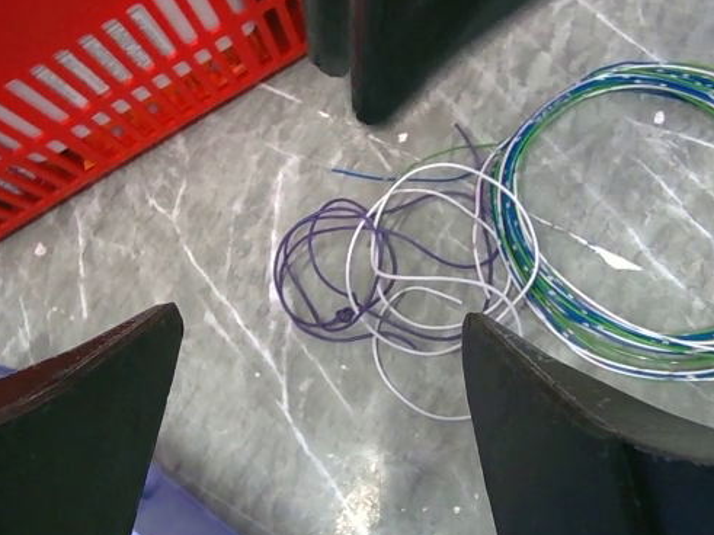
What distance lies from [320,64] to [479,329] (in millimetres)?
94

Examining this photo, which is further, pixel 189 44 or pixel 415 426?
pixel 189 44

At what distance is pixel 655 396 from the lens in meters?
0.271

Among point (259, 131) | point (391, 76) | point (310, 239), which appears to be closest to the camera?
point (391, 76)

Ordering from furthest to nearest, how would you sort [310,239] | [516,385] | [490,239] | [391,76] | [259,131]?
[259,131] > [310,239] > [490,239] > [391,76] > [516,385]

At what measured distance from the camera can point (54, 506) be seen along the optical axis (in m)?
0.087

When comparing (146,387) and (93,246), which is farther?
(93,246)

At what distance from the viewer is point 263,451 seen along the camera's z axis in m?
0.305

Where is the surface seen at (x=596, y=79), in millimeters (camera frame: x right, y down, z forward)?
(135, -106, 320)

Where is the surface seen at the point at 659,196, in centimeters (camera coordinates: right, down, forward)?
(15.9, -3.7, 30.1)

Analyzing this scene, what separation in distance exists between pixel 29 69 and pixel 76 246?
0.435 feet

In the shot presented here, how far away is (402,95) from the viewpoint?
0.508ft

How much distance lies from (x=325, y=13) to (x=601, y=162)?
0.696ft

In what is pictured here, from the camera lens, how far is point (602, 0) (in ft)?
1.139

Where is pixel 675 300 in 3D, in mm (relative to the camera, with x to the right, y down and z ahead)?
(156, 16, 282)

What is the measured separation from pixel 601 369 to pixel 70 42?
311 millimetres

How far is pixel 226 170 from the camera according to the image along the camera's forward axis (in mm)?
370

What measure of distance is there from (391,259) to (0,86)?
225mm

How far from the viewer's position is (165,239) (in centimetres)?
36.4

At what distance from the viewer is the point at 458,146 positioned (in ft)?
1.107

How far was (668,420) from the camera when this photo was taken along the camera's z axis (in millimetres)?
83

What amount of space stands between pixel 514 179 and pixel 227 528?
23.9 cm

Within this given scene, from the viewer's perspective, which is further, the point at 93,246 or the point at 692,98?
the point at 93,246
